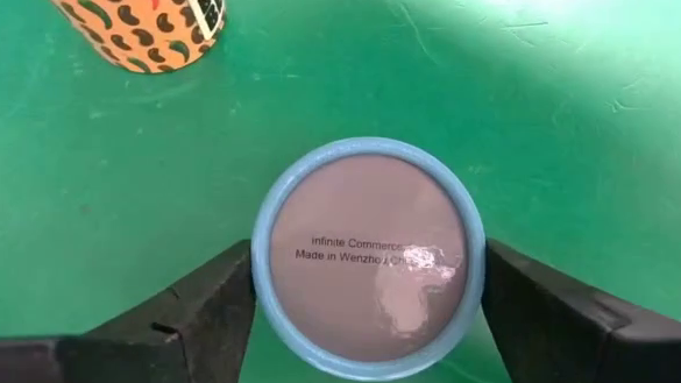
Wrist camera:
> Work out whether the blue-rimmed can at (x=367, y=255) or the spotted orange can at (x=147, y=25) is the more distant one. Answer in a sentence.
The more distant is the spotted orange can.
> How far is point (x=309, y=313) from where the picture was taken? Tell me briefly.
Approximately 3.8 inches.
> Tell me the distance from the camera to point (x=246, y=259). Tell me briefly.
3.6 inches from the camera.
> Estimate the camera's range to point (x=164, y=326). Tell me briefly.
2.4 inches, roughly.
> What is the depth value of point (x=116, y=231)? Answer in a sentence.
The camera is 6.0 inches from point (x=116, y=231).
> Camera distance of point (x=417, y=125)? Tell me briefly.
Roughly 6.6 inches.
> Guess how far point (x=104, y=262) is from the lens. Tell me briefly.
Approximately 5.9 inches.
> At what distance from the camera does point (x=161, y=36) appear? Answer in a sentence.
The depth is 5.8 inches.
